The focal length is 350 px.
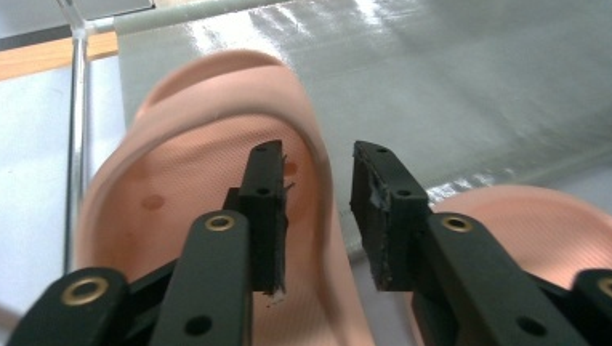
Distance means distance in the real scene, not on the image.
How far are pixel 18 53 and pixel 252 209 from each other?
311 millimetres

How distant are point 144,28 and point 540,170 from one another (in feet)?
1.002

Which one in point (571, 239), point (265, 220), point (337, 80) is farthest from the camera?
point (337, 80)

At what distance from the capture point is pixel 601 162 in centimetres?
20.6

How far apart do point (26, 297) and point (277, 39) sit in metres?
0.232

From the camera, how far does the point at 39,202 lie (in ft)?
0.604

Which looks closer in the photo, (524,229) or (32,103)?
(524,229)

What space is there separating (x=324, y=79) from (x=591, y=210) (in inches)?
6.66

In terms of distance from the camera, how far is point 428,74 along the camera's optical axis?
25.2 cm

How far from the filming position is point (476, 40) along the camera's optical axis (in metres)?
0.278

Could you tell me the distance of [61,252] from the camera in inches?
6.55

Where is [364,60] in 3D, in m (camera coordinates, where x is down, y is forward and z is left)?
(-0.085, 0.262, -0.044)

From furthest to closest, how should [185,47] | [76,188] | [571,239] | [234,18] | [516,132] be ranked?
[234,18], [185,47], [516,132], [76,188], [571,239]

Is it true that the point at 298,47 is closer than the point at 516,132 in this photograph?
No

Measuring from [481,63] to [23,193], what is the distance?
312mm

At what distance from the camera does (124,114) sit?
0.227 meters

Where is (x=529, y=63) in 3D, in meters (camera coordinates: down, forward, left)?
(-0.081, 0.261, -0.165)

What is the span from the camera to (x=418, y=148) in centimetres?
21.0

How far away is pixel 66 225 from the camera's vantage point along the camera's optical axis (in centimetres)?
17.6

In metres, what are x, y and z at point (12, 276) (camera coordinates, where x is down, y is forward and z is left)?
(0.050, 0.160, 0.141)

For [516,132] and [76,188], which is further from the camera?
[516,132]

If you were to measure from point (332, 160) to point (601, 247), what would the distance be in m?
0.124

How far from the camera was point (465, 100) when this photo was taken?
0.235m
